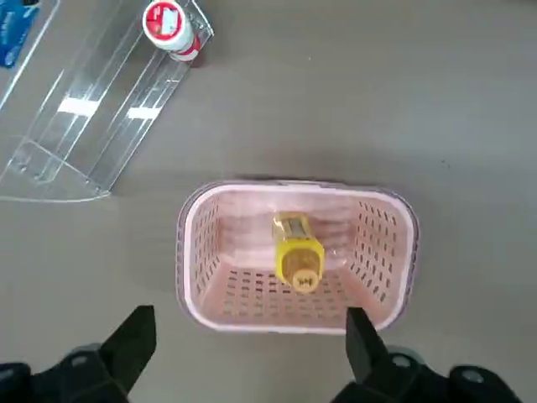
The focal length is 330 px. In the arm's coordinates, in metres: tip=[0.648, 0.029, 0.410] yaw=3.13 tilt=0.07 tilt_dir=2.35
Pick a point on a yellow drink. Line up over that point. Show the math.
Yellow drink: at (299, 258)
Spot straight below the gripper: (256, 193)
Gap right in the image ≈ 0.053 m
Gap up in the image ≈ -0.053 m
Image right, in the arm's axes = (cos(yaw), sin(yaw)) = (cos(3.13), sin(3.13)) = (-1.000, 0.012)
Image up, in the arm's axes = (-sin(yaw), cos(yaw)) = (-0.012, -1.000)
Move = gap right × image right + gap up × image up = 0.053 × (-1.000, 0.012) + (-0.053) × (-0.012, -1.000) = (-0.052, 0.054) m
Target = tip + move = (0.648, 0.029) + (-0.052, 0.054) = (0.596, 0.083) m
Length of the move = √((-0.052)² + 0.054²) = 0.075 m
Lined up before moving (within 0.02 m)? 0.075 ≥ 0.02, so no
